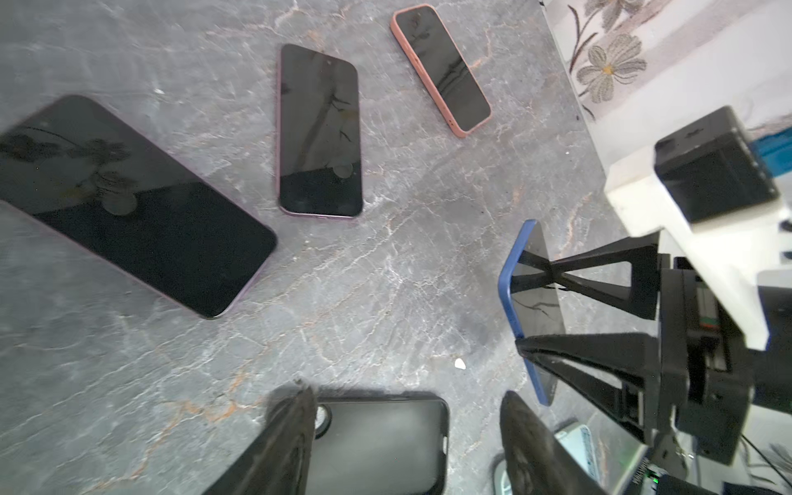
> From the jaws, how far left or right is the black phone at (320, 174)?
It comes to 7 cm left.
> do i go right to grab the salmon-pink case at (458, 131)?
Yes
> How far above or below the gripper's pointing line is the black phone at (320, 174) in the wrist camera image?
Looks like 3 cm up.
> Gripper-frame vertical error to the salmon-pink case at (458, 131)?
Go 5 cm up.
